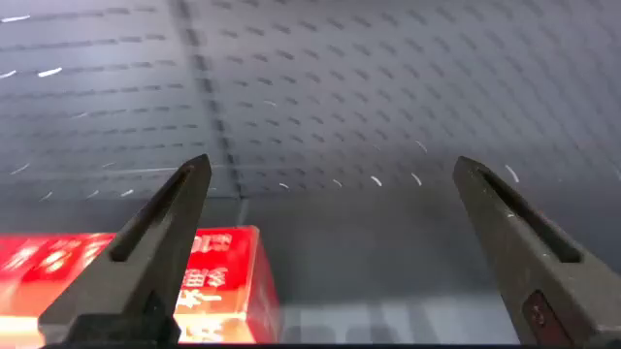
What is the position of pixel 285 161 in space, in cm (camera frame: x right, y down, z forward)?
(-3.2, -2.4, 42.0)

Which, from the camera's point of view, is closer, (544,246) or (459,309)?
(544,246)

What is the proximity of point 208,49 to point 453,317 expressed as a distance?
36.2 cm

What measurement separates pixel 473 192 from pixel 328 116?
281 millimetres

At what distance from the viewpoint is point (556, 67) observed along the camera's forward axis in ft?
1.109

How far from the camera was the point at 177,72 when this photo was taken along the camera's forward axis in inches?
14.00

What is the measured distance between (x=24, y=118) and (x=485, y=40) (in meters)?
0.552

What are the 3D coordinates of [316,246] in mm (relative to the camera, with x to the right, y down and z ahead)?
(8, 79, 377)

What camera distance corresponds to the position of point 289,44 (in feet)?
1.085

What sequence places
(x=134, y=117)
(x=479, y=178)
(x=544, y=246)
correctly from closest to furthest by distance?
1. (x=544, y=246)
2. (x=479, y=178)
3. (x=134, y=117)

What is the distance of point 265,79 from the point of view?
1.163ft

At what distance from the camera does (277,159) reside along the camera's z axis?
0.420 metres

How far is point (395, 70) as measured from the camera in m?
0.344

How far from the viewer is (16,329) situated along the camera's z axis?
0.695 ft

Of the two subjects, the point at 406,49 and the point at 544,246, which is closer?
the point at 544,246

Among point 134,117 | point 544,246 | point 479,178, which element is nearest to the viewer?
point 544,246

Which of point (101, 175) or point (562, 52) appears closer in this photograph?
point (562, 52)

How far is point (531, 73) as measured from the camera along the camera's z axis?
1.123ft

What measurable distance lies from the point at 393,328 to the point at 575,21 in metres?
0.344

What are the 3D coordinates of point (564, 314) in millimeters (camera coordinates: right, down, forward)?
(57, 30, 71)

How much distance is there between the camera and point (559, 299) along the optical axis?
2.86 inches

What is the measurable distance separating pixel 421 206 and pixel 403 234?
53 mm

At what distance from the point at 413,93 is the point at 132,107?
1.089ft
